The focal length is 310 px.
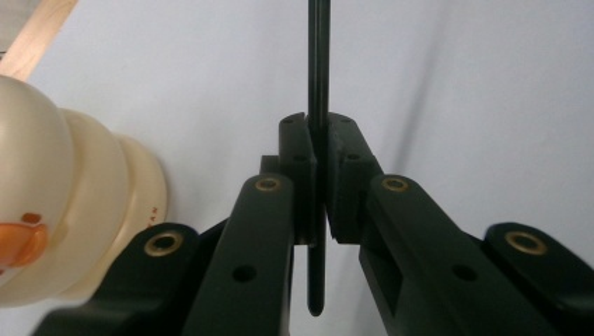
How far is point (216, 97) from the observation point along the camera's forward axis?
0.698ft

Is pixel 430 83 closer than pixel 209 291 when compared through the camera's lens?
No

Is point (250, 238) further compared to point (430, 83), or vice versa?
point (430, 83)

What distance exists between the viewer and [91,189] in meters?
0.140

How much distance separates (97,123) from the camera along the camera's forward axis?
165 millimetres

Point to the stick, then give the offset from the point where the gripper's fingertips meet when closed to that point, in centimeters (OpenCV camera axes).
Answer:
(318, 63), offset (0.2, -2.9, -1.1)

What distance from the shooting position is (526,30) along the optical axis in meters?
0.170

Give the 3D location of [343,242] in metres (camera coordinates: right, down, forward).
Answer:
(0.014, 0.023, 0.093)

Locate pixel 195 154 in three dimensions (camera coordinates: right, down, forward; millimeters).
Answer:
(-68, -9, 203)

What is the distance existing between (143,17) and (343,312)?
277mm

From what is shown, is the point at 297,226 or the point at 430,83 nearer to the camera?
the point at 297,226

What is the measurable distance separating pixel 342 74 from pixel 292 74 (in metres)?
0.034

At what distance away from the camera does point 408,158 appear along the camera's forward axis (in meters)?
0.166

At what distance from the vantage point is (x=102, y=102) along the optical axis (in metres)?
0.241

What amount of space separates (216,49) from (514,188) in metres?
0.209

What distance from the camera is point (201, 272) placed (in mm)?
65

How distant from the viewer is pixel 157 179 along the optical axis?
0.186 metres
